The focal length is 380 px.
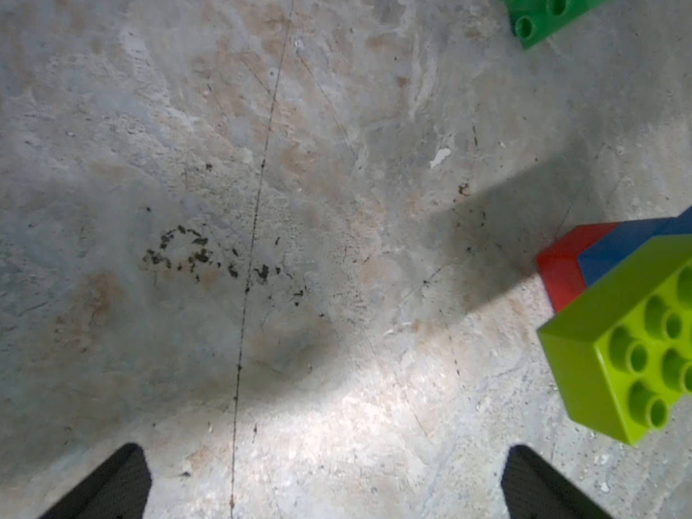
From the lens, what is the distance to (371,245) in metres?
0.15

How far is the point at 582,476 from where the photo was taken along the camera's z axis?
0.606 ft

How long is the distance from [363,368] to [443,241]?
0.190 ft

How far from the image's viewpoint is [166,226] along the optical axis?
0.12m

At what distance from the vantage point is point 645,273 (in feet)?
0.39

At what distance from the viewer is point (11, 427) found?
0.11m

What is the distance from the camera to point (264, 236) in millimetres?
133

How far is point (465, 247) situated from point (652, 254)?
59mm

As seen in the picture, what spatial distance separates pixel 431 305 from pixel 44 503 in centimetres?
14.4

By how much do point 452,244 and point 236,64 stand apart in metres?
0.11

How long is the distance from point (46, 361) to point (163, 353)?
3.4cm

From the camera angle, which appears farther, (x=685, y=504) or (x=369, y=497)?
(x=685, y=504)

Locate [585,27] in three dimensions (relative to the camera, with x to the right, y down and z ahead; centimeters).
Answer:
(11.5, -10.5, 18.5)

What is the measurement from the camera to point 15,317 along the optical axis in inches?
4.28

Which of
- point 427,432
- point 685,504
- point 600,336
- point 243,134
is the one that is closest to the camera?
point 600,336

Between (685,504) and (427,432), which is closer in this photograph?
(427,432)

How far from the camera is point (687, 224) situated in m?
0.14

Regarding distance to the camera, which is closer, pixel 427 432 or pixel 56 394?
pixel 56 394

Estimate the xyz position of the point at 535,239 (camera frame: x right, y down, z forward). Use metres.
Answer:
(0.084, -0.009, 0.175)

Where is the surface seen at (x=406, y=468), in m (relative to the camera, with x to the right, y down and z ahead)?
(0.023, 0.077, 0.155)

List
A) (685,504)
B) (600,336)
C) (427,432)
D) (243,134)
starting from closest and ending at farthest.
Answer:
1. (600,336)
2. (243,134)
3. (427,432)
4. (685,504)

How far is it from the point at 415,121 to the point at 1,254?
148mm

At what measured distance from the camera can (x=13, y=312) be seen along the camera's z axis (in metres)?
0.11
